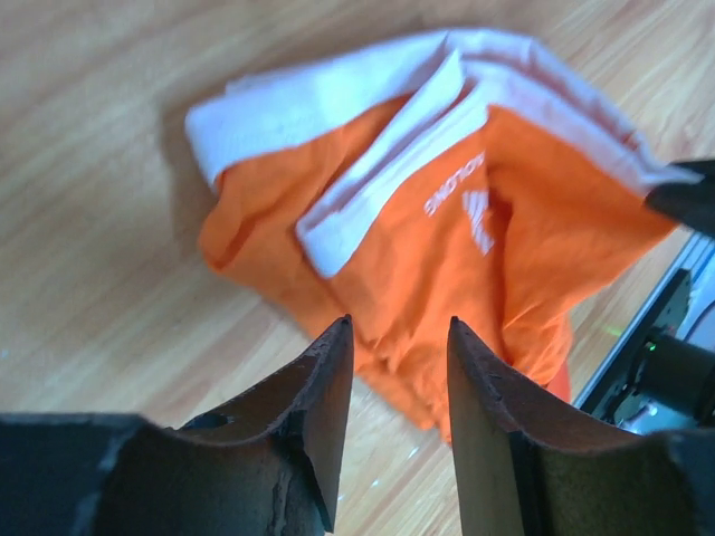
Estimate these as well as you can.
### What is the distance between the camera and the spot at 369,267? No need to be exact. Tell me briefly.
Depth: 17 cm.

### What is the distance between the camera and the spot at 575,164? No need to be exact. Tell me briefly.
Depth: 17 cm.

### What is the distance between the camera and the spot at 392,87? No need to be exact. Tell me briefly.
Depth: 16 cm.

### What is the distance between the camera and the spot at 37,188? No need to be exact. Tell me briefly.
Depth: 12 cm.

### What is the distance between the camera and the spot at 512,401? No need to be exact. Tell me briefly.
Depth: 8 cm.

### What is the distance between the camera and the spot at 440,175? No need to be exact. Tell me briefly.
Depth: 19 cm.

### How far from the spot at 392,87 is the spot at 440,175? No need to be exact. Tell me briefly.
Approximately 4 cm.

